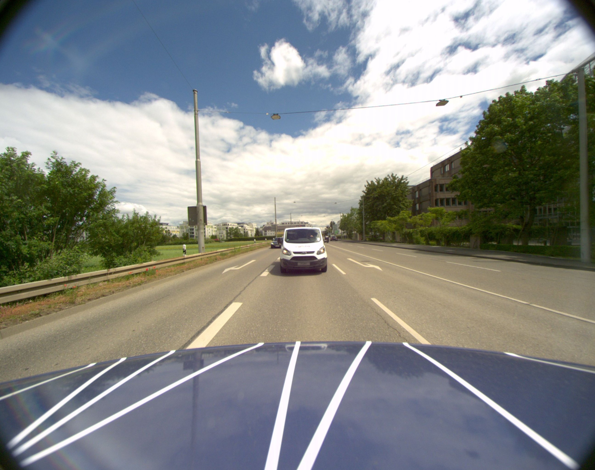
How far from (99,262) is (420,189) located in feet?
184

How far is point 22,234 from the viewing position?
469cm

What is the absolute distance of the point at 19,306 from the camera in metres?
4.27

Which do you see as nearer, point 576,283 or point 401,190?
point 576,283

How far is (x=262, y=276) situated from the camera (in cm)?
885

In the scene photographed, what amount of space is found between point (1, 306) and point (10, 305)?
114mm

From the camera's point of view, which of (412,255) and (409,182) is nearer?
(412,255)

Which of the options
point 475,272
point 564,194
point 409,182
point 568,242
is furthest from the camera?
point 409,182

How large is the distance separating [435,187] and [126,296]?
5196 centimetres

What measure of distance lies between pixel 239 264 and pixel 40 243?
27.5 feet

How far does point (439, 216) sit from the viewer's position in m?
22.8

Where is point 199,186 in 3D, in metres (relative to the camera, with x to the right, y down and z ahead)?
(-6.11, -3.13, 12.85)

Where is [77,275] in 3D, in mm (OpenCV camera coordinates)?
(-5823, 999, 5490)

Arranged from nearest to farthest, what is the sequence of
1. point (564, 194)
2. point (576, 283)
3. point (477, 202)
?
1. point (576, 283)
2. point (564, 194)
3. point (477, 202)

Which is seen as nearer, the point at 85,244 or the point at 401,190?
the point at 85,244

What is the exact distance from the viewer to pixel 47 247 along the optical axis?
18.5 ft

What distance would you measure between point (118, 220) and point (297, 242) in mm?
6891

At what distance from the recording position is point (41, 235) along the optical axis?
4802mm

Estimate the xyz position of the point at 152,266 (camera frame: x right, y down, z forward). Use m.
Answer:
(-5.62, 1.12, 8.05)

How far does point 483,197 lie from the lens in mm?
16023

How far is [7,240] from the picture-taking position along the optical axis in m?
4.35

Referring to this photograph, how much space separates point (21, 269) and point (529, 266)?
18.5 m

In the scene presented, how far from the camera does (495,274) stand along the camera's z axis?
8.37 meters
